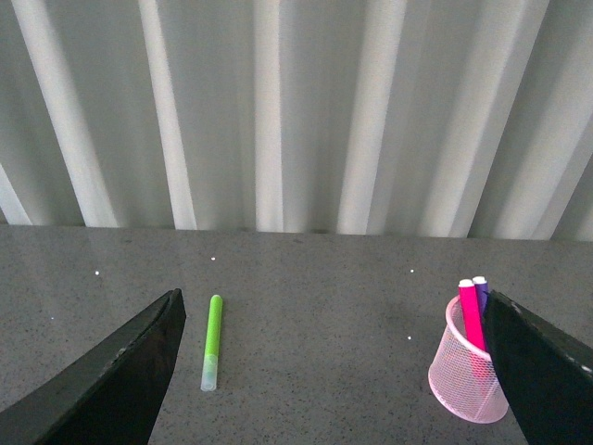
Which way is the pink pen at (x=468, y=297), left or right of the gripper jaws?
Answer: right
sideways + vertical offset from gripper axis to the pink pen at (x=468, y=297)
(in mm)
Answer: right 155, then down 163
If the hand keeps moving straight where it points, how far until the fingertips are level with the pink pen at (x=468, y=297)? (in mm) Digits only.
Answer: 193
